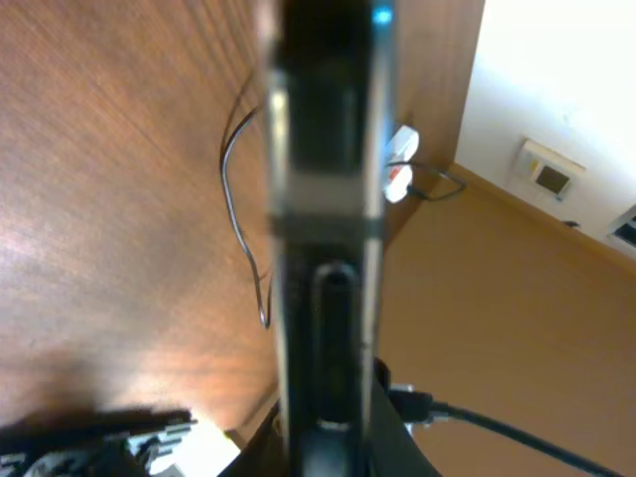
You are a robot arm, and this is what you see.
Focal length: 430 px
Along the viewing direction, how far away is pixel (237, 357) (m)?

0.667 m.

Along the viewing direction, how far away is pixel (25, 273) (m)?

0.284 m.

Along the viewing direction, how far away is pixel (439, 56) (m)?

0.608 m.

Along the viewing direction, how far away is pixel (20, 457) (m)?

0.365 m.

